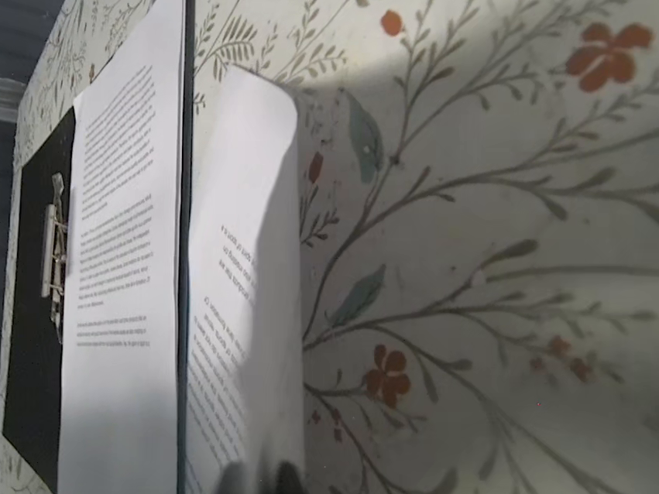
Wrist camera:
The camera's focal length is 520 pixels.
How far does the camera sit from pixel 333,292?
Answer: 17.1 cm.
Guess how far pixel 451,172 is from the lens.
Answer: 13.9 cm.
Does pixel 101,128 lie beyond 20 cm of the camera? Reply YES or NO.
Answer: YES.
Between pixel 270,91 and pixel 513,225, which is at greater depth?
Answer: Pixel 270,91.
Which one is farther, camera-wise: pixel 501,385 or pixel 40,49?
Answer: Pixel 40,49.
